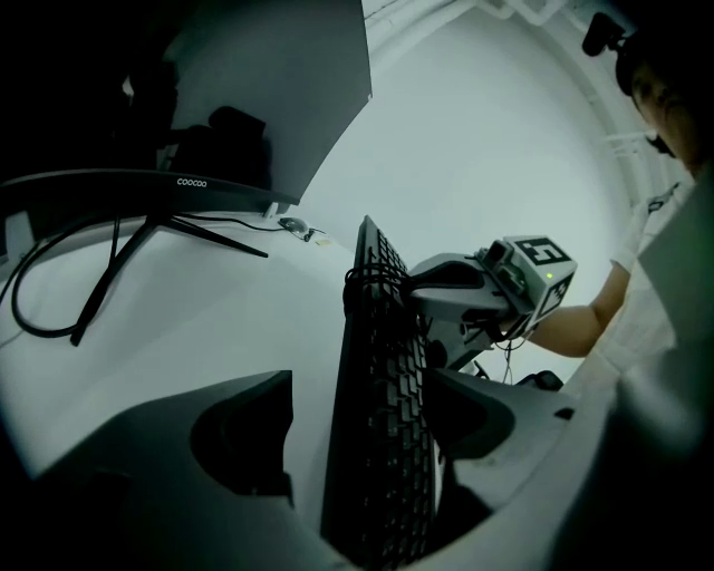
Prompt: How far away from the viewer does point 375,250 sit, in meters?
Response: 0.187

Prompt: How far away does point 338,156 sit from the point where this was shot, in meters?
Response: 0.691

Prompt: Please give distance of point 316,387 from point 511,293. Answer in meters.
Response: 0.242

Prompt: Need depth of point 348,264 from the camera. Answer in meters.
Response: 0.653

Prompt: how far apart point 348,264 and point 250,350
Answer in meters.
Response: 0.518

